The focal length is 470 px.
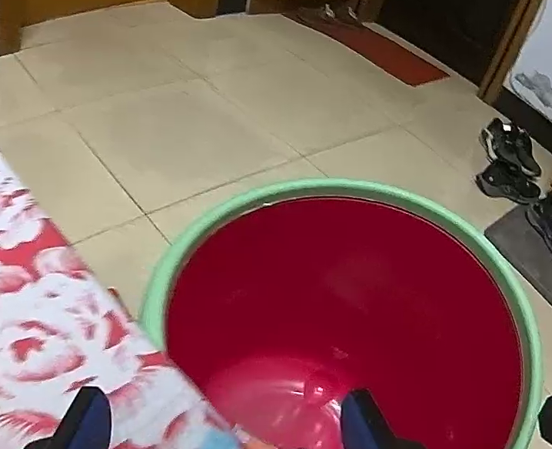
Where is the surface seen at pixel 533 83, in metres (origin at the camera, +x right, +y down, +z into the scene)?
(1.203, -0.677, 1.906)

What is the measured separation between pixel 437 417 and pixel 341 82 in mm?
1590

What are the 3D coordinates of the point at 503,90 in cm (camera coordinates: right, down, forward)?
(110.0, -66.1, 202.9)

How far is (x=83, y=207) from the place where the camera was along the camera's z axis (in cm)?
99.0

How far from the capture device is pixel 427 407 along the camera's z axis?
1.214ft

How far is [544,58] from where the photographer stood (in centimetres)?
181.8

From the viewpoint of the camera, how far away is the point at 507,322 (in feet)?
0.944

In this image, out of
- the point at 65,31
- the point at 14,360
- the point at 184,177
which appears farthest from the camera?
the point at 65,31

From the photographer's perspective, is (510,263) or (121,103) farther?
(121,103)

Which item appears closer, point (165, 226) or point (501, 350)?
point (501, 350)

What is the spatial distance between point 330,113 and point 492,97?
106.4cm

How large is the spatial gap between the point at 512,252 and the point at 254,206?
1166 mm

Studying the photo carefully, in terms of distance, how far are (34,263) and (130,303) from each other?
26.57 inches

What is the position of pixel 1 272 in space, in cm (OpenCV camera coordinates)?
(-12.7, 2.0, 19.2)

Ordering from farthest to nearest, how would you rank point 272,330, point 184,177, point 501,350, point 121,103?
point 121,103 → point 184,177 → point 272,330 → point 501,350

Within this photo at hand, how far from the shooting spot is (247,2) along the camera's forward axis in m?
2.070

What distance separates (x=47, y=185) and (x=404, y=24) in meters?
2.175

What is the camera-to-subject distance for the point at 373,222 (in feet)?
1.134

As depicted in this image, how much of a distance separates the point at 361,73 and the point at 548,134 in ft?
3.038

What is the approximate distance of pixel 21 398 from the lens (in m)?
0.153

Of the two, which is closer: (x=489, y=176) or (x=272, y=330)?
(x=272, y=330)

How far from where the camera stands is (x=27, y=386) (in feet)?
0.516

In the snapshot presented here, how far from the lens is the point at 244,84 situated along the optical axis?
5.140 feet
